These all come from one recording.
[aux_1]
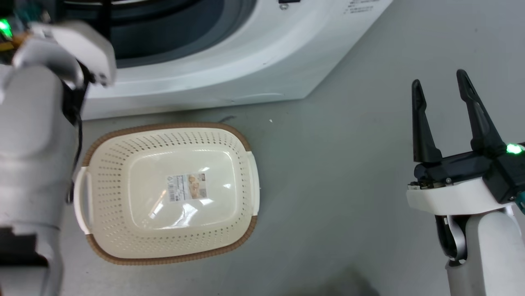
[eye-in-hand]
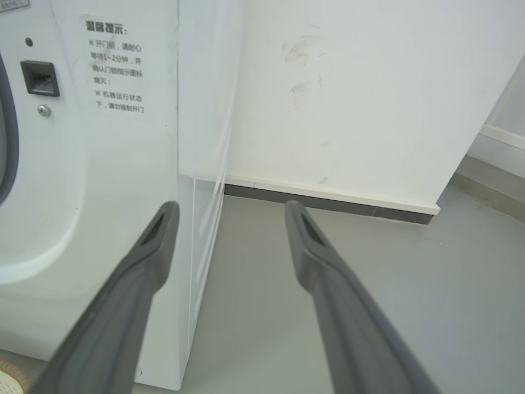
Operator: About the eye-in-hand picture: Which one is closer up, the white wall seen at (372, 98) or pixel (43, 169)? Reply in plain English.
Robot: The closer one is pixel (43, 169).
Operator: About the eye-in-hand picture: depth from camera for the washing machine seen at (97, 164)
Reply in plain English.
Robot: It's roughly 179 millimeters from the lens.
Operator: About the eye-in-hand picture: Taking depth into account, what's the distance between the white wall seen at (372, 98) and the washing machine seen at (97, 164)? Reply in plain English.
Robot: They're about 741 millimeters apart.
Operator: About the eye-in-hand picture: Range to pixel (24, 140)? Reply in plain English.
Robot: It's about 191 millimeters away.
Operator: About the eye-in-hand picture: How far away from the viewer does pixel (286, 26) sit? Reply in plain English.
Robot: Around 664 millimeters.
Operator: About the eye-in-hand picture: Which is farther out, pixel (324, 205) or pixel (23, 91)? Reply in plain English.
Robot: I'd go with pixel (324, 205).
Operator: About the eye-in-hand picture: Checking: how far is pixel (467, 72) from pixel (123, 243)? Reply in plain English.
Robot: The distance is about 871 millimeters.
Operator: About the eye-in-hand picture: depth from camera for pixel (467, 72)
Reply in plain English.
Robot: I'd estimate 712 millimeters.
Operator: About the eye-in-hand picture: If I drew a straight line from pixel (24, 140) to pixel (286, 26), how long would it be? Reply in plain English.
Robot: Around 653 millimeters, point to point.
